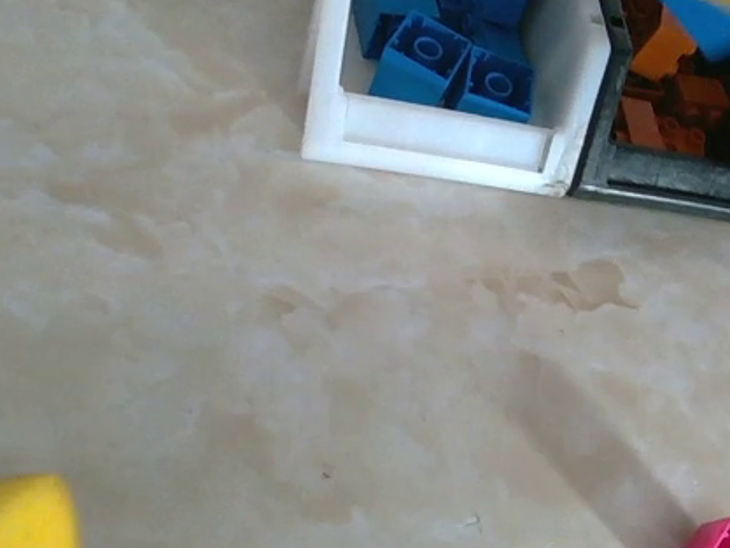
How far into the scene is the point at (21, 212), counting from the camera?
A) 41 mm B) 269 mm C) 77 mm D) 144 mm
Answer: B
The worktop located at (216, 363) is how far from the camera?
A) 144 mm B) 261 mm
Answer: B
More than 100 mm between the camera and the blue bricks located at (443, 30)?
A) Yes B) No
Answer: A
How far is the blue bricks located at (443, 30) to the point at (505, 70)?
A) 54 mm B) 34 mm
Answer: B
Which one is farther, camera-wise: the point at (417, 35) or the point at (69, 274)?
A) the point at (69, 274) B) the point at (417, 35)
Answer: B
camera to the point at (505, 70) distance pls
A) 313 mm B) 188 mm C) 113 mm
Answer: A
